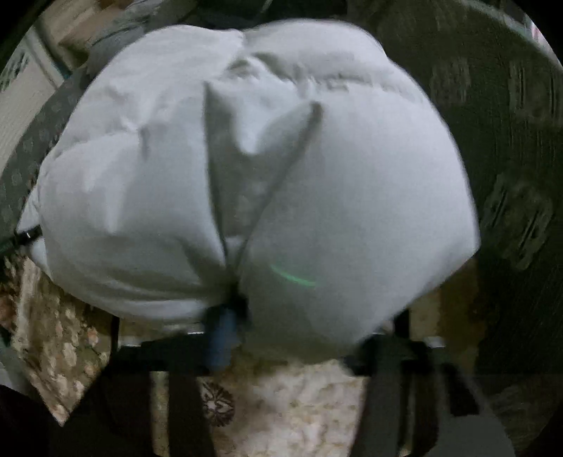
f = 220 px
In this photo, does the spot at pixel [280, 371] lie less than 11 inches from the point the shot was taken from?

Yes.

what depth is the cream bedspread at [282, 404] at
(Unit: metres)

About 0.116 metres.

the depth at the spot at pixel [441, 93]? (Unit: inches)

About 5.3 inches.

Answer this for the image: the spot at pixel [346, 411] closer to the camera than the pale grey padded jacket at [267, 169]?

No.

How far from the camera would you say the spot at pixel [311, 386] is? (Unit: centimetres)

About 11.9 centimetres.

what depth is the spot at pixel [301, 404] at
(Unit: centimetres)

About 11.4 centimetres.

